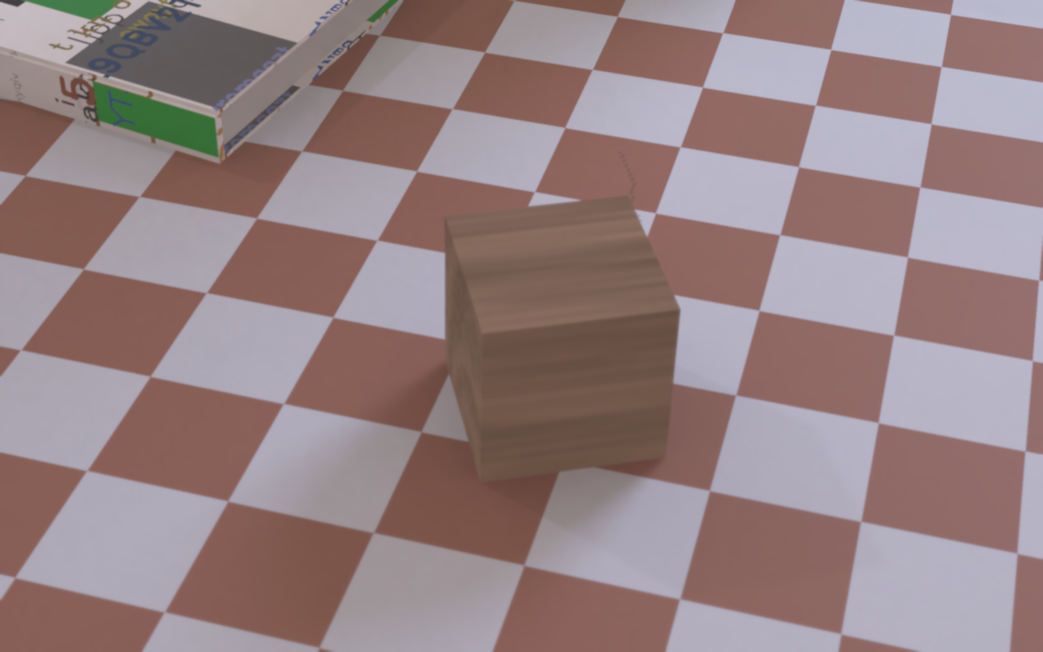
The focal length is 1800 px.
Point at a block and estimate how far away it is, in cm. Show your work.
Location: (558, 337)
Endpoints: (548, 204), (577, 469)
Size in pixels = √((577 − 548)² + (469 − 204)²) = 267 px
Actual size ≈ 4.4 cm
Distance = focal length × actual size ÷ size in pixels = 1800 × 4.4 ÷ 267 = 29.7 cm
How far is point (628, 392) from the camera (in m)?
0.28
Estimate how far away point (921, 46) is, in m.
0.40
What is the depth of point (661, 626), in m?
0.27
